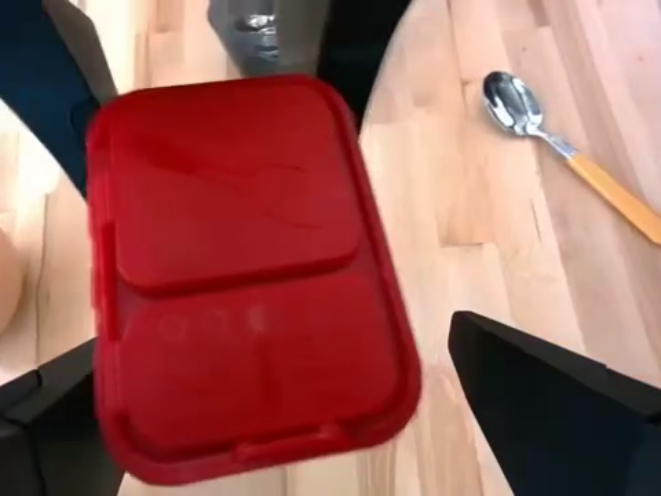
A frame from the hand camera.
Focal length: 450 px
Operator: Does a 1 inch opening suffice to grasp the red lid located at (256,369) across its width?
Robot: No
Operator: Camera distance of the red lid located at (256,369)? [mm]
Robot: 61 millimeters
